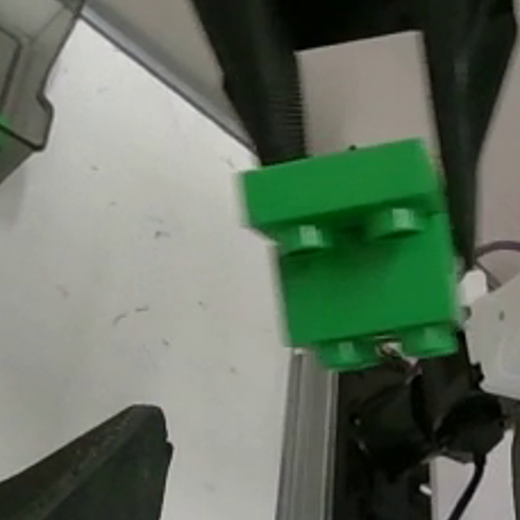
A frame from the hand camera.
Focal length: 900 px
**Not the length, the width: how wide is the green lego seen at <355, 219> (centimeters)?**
3.0 cm

